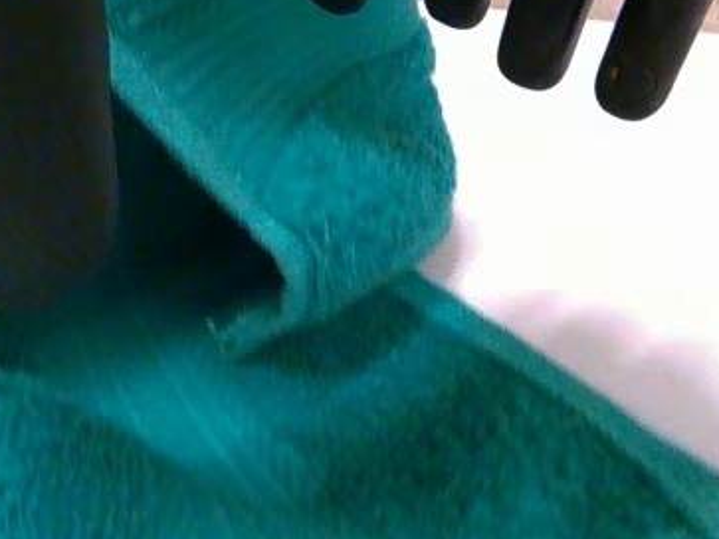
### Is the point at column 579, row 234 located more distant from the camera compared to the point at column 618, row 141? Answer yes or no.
no

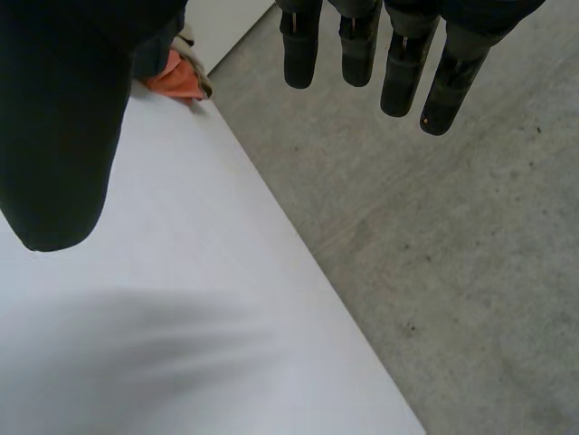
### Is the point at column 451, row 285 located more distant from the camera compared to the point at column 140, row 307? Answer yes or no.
yes

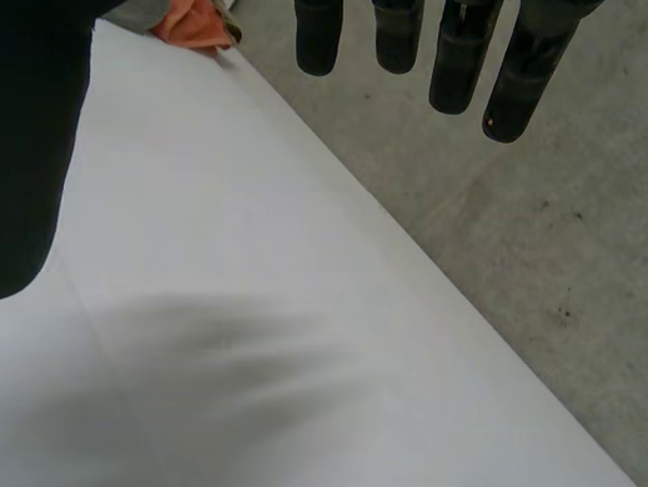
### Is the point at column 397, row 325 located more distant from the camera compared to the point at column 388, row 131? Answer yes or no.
no

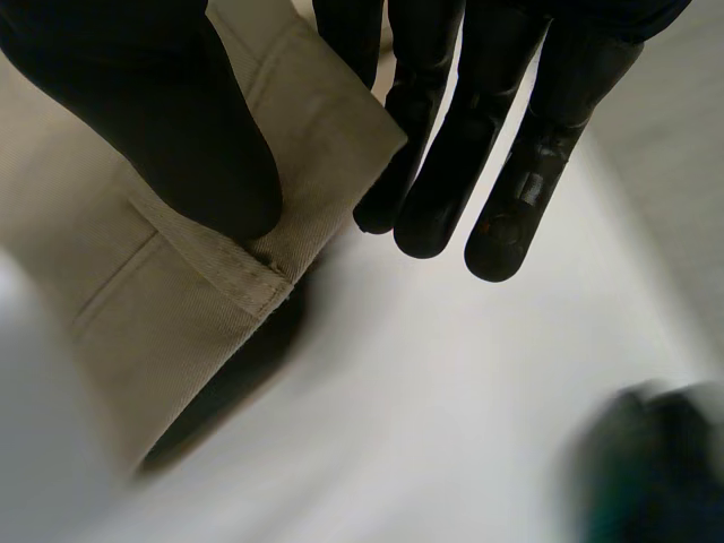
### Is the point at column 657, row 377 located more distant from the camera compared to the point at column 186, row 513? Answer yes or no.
yes

